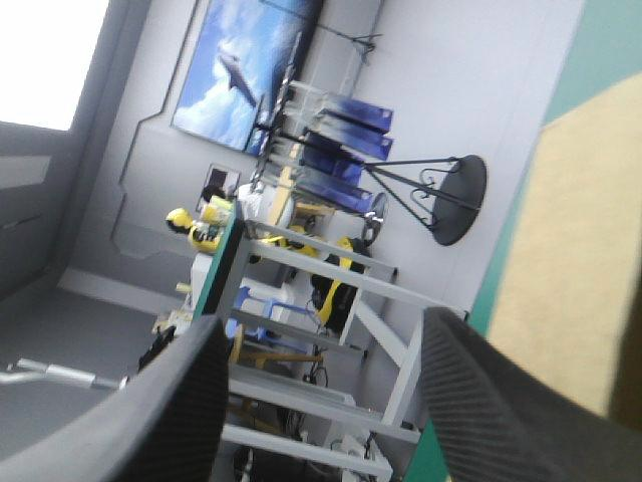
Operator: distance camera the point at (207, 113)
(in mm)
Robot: 4791 mm
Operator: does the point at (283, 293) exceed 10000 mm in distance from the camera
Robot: no
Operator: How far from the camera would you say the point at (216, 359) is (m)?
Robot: 0.108 m
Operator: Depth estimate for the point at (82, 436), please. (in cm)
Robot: 7.0 cm
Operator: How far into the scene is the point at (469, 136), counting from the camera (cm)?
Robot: 225.4 cm
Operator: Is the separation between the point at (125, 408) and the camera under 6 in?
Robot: yes
